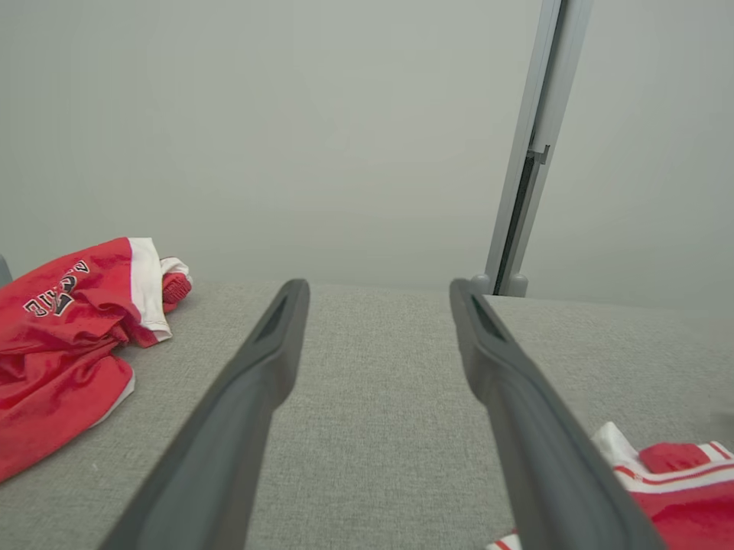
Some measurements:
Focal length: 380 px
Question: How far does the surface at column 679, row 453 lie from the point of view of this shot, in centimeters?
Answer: 19.9 centimeters

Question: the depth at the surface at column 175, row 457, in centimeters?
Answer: 5.9 centimeters

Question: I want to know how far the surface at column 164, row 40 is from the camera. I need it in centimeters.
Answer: 57.4 centimeters

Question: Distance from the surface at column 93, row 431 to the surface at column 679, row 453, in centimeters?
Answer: 35.5 centimeters

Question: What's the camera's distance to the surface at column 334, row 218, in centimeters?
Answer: 70.2 centimeters

